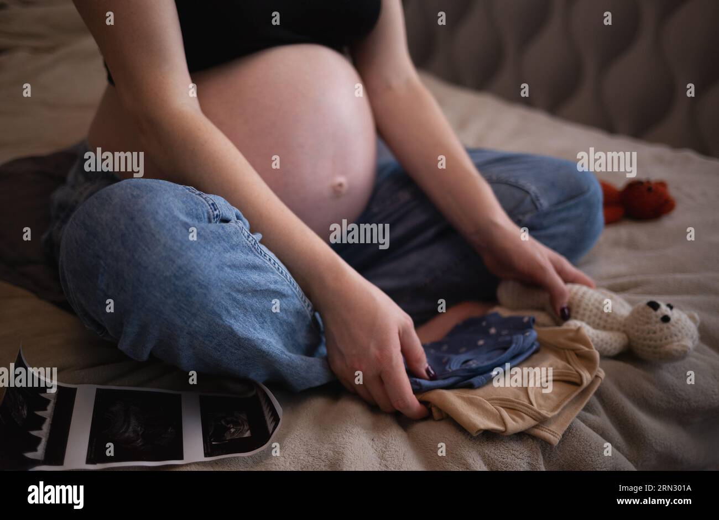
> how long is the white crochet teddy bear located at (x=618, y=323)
266 millimetres.
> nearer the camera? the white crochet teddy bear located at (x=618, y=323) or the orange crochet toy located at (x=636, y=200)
The white crochet teddy bear.
